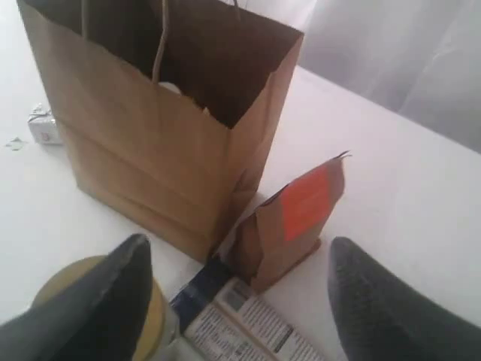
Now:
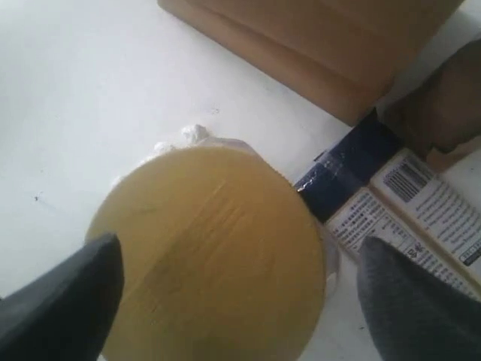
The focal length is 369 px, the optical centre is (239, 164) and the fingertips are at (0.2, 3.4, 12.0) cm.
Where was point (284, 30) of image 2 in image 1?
[155, 202]
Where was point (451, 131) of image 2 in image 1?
[252, 261]
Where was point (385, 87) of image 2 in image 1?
[220, 237]
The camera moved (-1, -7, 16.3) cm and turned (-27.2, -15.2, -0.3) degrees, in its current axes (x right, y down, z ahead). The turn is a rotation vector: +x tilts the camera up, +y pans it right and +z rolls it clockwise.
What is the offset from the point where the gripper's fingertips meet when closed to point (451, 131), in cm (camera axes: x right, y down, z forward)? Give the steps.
In image 1: (252, 261)
Lens distortion: small
Without the rotation = (252, 261) rotated by (27.2, 15.2, 0.3) degrees = (355, 82)
Disparity in x = 355 - 451 = -96 px
Pixels from centre = 355 - 239 = 116 px
Depth = (focal length * move right - pixels from centre * move ahead) / disparity = (369 * (-1) - 116 * 16.3) / (-96) = (-369 - 1890.8) / (-96) = -2259.8 / (-96) = 23.5 cm
Right of the camera ~ 13.3 cm
Down from the camera ~ -2.0 cm
Offset = (right, down, depth) - fingertips = (13.3, -2.0, 23.5) - (0.2, 3.4, 12.0) = (13.1, -5.4, 11.5) cm
Would closing now pinch that exact spot? no
